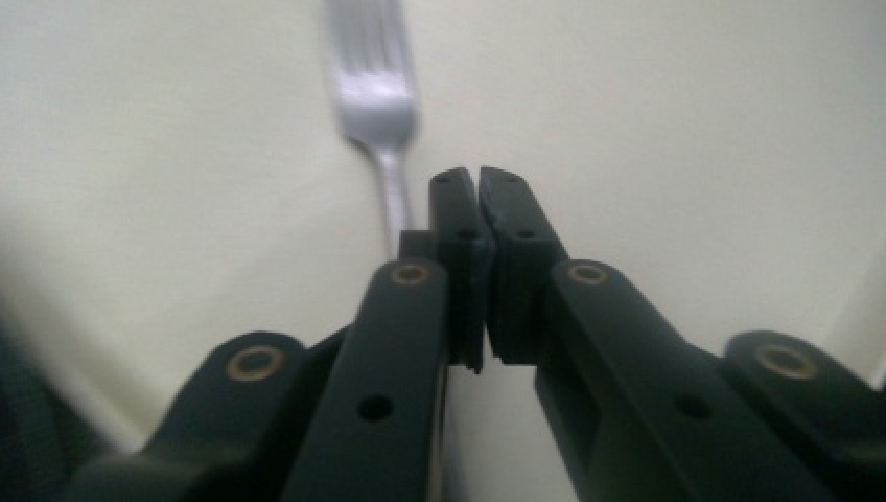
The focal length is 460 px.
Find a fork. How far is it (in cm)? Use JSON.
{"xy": [372, 95], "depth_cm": 13.4}
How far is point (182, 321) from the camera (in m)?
0.12
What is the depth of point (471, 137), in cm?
13.7
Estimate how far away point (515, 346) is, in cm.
8.9
